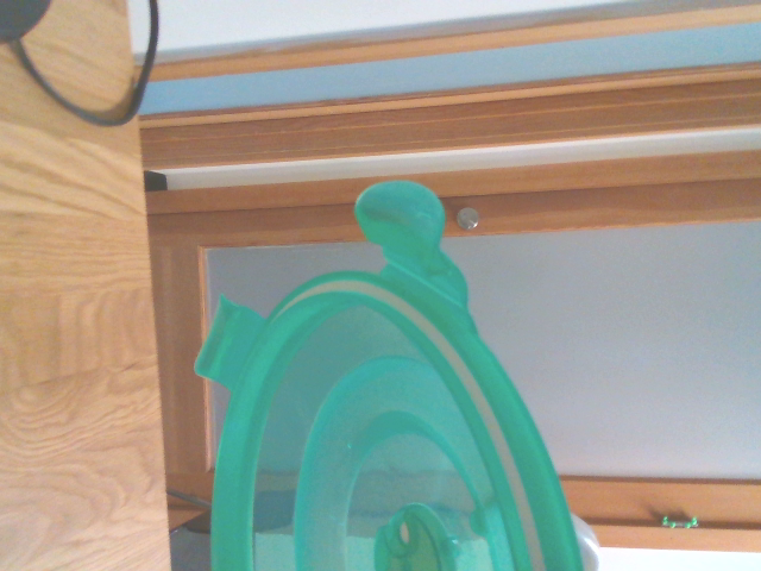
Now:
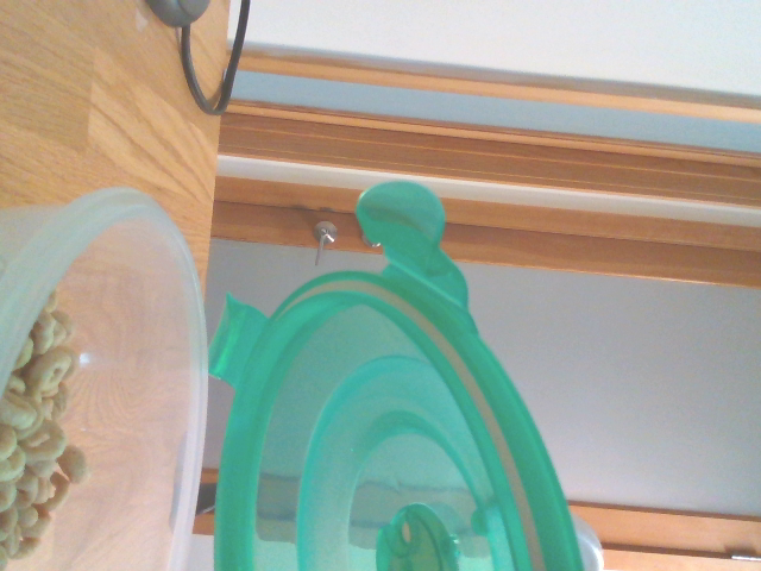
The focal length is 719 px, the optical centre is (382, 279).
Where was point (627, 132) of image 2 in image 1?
[726, 56]
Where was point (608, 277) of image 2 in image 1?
[741, 223]
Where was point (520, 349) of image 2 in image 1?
[647, 316]
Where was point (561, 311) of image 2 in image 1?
[690, 268]
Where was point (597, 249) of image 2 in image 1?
[723, 193]
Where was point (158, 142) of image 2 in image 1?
[4, 166]
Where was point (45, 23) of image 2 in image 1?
out of view
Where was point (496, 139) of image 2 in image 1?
[576, 92]
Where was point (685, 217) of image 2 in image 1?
out of view
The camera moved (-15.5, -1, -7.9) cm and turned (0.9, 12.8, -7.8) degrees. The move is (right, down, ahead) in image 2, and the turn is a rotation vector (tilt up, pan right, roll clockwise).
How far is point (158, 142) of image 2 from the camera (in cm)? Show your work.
In image 1: (4, 166)
Lens distortion: small
Without the rotation = (4, 166) rotated by (-0.9, -12.8, 7.8) degrees = (-208, 90)
Disparity in x = -208 - 158 = -366 px
Pixels from centre = -208 - 382 = -590 px
Depth = (focal length * move right - pixels from centre * move ahead) / disparity = (719 * (-15.5) - (-590) * (-7.9)) / (-366) = (-11144.5 - 4661) / (-366) = -15805.5 / (-366) = 43.2 cm
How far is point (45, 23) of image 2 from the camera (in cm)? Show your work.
In image 1: out of view, so can't triangulate
Depth: about 28.5 cm
